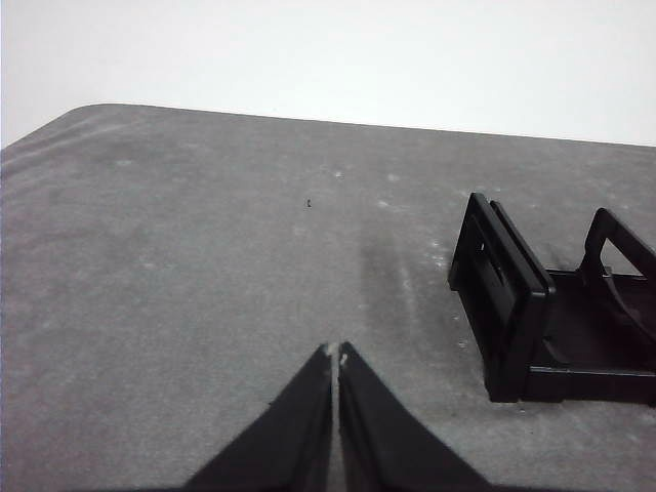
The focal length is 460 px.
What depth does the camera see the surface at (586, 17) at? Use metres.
I'd estimate 0.626 metres.

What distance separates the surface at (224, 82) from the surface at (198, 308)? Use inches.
I'd say 18.3 inches.

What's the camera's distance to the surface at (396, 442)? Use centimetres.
Depth: 7.7 centimetres.

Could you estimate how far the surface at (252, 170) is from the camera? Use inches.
Around 20.8 inches.

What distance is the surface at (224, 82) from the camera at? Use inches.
26.9 inches.

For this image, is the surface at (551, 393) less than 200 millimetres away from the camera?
No

